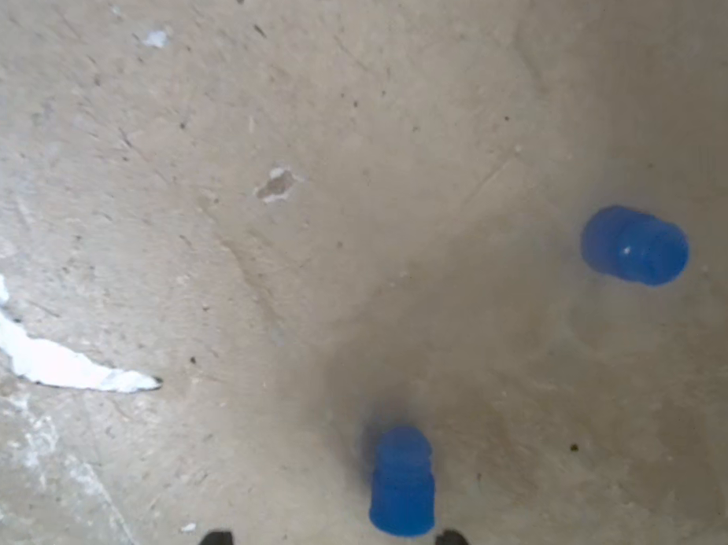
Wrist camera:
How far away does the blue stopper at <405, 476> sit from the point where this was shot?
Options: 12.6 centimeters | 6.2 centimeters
12.6 centimeters

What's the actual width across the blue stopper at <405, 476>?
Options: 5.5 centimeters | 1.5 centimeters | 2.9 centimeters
1.5 centimeters

